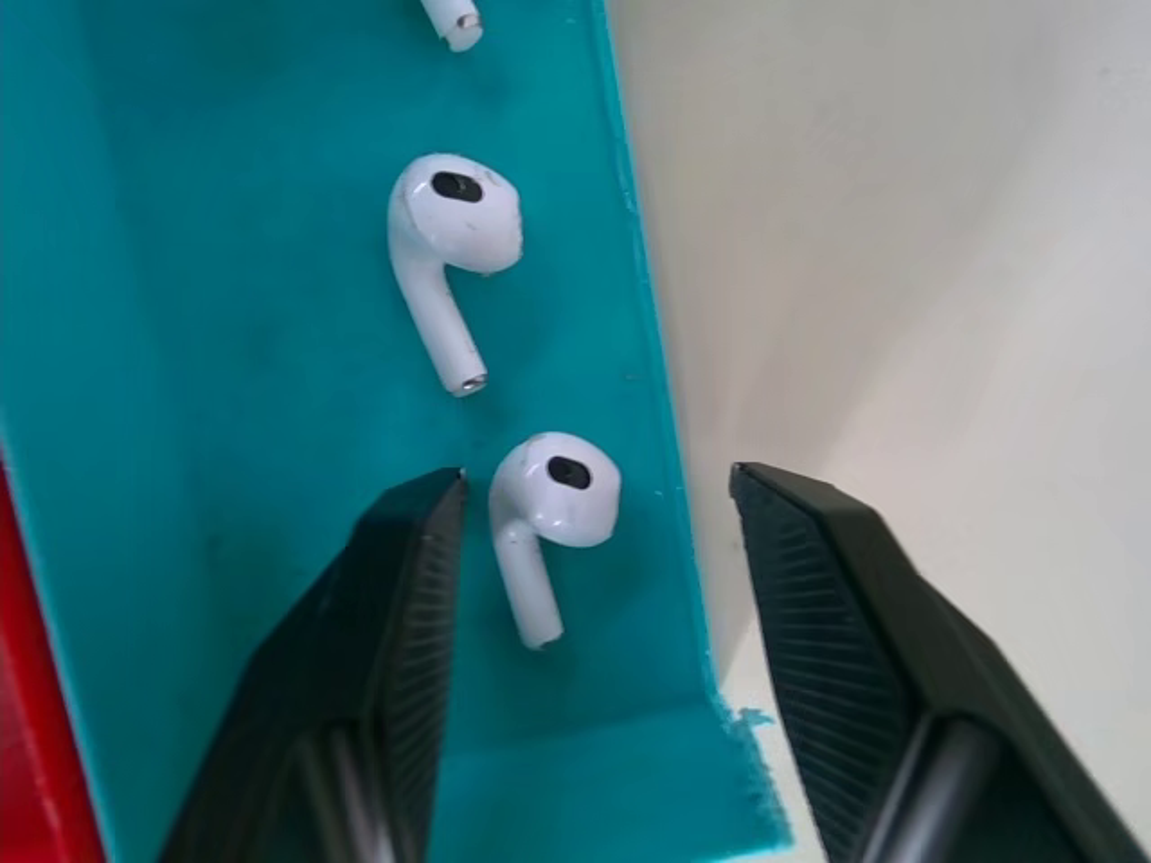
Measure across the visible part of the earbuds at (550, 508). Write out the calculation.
True span ~ 2.6 cm
Endpoints: (507, 596), (584, 441)
Apparent span = sqrt((584 - 507)**2 + (596 - 441)**2) = 173 px
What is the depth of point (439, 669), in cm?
7.7
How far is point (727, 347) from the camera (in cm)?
11.7
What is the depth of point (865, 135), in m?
0.11
